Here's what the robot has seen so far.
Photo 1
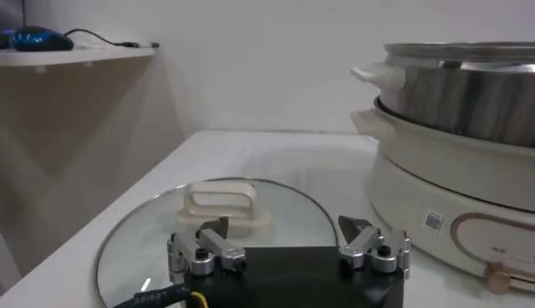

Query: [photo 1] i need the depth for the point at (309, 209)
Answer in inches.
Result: Approx. 15.5 inches.
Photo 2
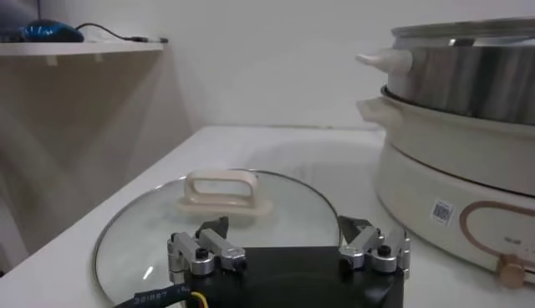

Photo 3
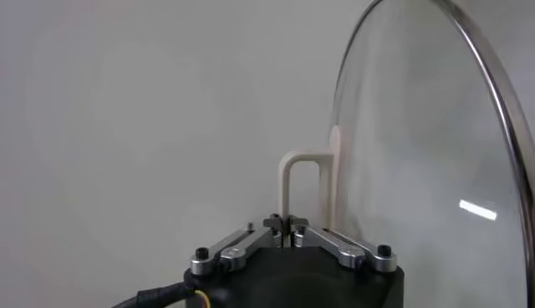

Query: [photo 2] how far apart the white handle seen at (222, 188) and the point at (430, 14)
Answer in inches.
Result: Approx. 22.4 inches.
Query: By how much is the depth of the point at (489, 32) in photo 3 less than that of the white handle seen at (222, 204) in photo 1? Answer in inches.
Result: 5.9 inches.
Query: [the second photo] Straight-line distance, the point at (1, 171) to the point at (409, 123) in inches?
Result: Approx. 48.3 inches.
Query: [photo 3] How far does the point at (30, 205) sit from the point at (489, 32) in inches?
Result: Approx. 37.4 inches.
